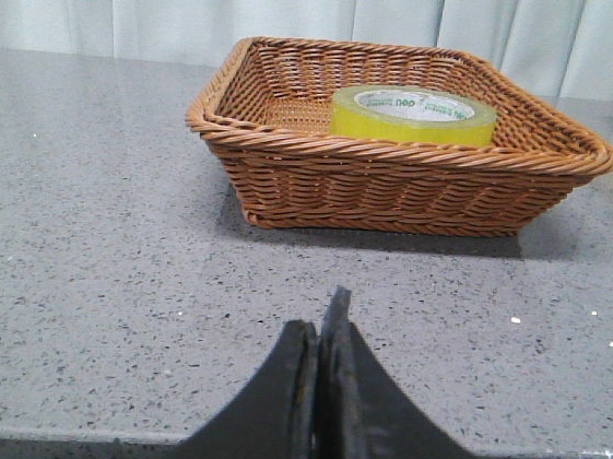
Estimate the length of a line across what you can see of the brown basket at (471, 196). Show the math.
Actual span: about 23.1 cm
Edges: (193, 129), (611, 147)
Span in pixels = sqrt((611 - 193)^2 + (147 - 129)^2) = 418 px
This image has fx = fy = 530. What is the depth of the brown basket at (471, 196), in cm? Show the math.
Depth = focal length * actual span / span in pixels = 530 * 23.1 / 418 = 29.3 cm
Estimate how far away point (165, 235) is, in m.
0.306
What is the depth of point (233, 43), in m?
0.723
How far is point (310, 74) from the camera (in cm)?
56.3
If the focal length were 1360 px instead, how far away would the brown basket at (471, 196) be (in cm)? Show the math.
Depth = focal length * actual span / span in pixels = 1360 * 23.1 / 418 = 75.2 cm
